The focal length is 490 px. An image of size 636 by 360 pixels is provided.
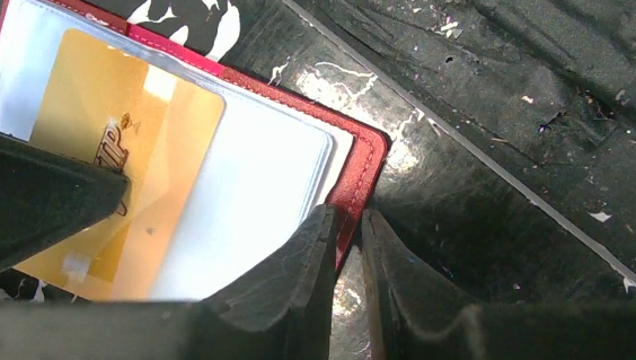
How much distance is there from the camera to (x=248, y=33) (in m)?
0.16

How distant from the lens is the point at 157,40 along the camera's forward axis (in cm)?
17.0

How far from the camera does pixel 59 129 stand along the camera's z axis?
0.16 metres

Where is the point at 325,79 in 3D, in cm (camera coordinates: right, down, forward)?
(0.3, -3.1, 15.2)

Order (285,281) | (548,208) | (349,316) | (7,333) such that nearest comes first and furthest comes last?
1. (7,333)
2. (285,281)
3. (548,208)
4. (349,316)

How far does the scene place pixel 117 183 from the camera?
16.0 centimetres

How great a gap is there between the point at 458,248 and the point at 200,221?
0.271 feet

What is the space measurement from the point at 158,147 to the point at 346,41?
0.07 metres

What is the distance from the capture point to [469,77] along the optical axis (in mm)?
146

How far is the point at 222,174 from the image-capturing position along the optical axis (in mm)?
158

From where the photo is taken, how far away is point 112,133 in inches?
6.34

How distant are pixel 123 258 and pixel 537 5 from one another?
0.15 meters

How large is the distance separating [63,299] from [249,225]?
0.09m

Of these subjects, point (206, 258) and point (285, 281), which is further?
point (206, 258)

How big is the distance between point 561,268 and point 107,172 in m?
0.14

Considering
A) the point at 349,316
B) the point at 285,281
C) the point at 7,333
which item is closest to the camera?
the point at 7,333

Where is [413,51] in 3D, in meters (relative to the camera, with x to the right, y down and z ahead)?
(0.030, -0.041, 0.151)

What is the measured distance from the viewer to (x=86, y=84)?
157mm

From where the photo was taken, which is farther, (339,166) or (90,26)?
(90,26)

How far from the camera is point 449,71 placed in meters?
0.15

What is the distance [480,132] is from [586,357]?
127 millimetres

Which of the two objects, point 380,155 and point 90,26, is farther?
point 90,26

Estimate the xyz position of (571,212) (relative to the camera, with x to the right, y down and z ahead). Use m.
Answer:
(0.078, 0.010, 0.145)
